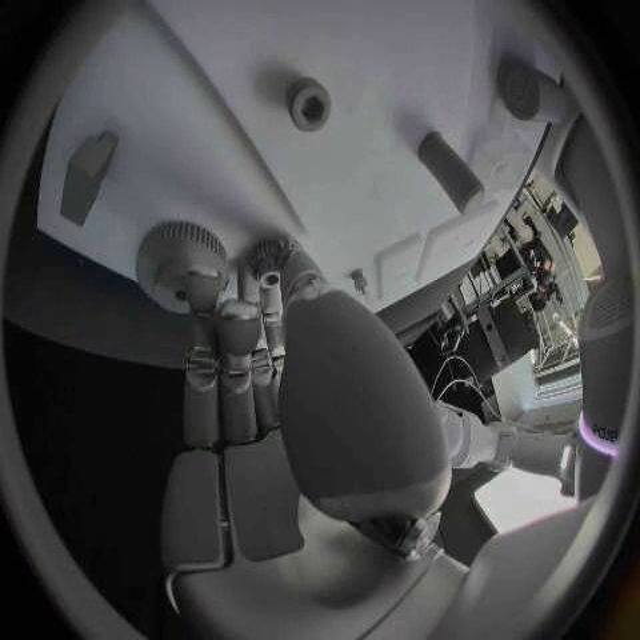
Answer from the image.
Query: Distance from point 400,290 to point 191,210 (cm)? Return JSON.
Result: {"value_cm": 26.8}
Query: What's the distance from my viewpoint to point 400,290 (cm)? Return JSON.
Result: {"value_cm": 25.7}
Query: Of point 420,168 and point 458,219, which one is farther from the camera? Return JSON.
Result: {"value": "point 458,219"}
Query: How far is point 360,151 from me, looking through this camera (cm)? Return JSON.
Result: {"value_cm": 6.6}
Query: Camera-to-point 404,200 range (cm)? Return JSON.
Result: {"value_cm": 10.3}
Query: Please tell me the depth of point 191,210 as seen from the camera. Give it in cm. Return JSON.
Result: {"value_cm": 7.3}
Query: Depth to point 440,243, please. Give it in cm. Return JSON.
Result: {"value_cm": 17.2}
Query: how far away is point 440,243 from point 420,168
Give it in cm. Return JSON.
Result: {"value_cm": 12.5}
